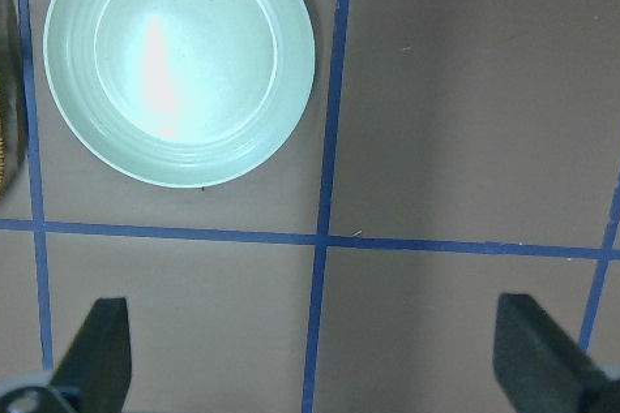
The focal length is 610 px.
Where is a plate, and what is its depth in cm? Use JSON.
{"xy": [180, 44], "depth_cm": 45.7}
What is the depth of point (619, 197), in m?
0.50
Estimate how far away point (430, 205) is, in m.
0.50
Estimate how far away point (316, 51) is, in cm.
46.4
